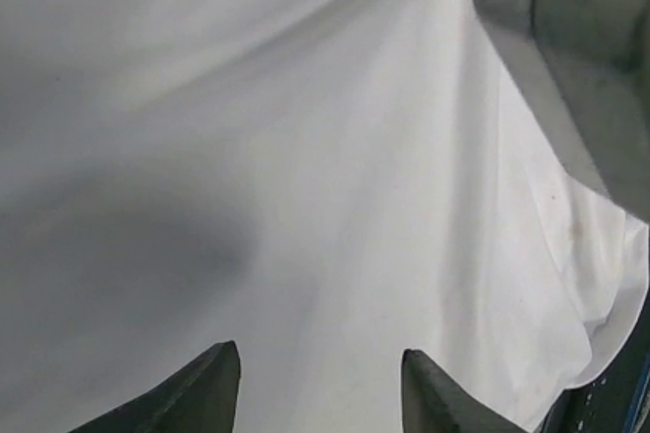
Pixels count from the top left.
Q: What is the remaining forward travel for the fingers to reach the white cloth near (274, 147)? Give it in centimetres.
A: The white cloth near (274, 147): 7.5 cm.
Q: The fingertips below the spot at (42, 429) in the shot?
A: No.
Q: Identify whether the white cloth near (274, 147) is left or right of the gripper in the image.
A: It's left for the white cloth near (274, 147).
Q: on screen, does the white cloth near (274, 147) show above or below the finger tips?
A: The white cloth near (274, 147) appears above the finger tips in the 2D image.
